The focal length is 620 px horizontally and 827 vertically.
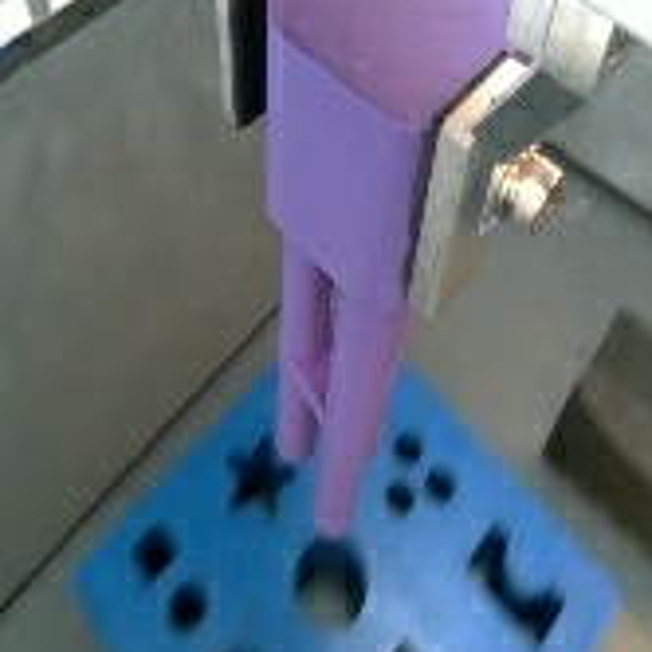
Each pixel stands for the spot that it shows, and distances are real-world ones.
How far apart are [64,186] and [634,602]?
427 millimetres

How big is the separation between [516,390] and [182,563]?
269mm

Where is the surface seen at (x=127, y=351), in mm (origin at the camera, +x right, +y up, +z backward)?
(-140, -13, -429)

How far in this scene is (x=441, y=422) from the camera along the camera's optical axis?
0.408 meters

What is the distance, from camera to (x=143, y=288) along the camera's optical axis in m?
0.434

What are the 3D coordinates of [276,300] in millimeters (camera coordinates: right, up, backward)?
(-40, 16, -502)

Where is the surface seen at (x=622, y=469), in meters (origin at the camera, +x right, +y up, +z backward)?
(0.191, -0.069, -0.403)

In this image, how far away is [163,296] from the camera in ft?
1.452

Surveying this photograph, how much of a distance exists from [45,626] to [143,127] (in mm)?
258

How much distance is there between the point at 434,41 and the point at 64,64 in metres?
0.338

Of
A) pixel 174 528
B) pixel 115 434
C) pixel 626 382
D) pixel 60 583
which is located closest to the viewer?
pixel 174 528

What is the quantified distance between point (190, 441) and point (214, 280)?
0.092 m

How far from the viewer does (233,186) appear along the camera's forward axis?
1.550 ft

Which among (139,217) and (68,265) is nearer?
(68,265)

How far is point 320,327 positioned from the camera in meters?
0.195

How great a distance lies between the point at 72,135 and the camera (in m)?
0.401

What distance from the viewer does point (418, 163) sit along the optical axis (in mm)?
127

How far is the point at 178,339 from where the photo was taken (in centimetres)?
45.2

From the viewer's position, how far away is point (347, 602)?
39.8 centimetres

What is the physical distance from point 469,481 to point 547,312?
17.7cm

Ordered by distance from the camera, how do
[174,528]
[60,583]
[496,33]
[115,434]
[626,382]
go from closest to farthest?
[496,33]
[174,528]
[60,583]
[115,434]
[626,382]

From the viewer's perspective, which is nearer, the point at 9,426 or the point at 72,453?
the point at 9,426

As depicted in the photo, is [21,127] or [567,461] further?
[567,461]
